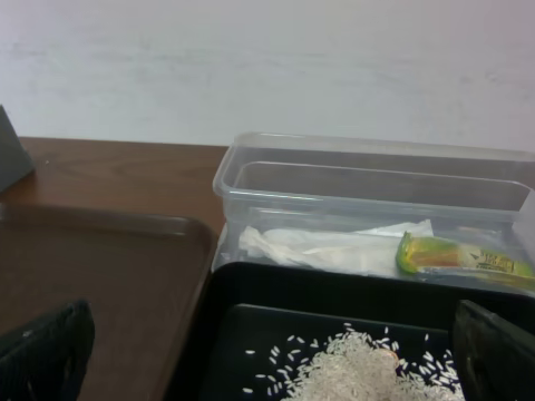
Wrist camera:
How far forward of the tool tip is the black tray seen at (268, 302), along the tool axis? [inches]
6.9in.

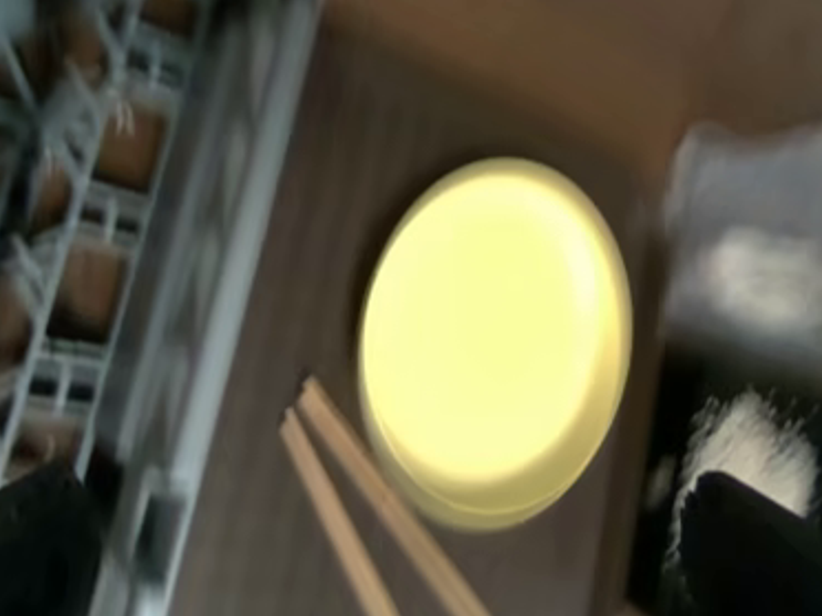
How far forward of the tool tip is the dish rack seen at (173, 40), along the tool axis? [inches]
9.0in.

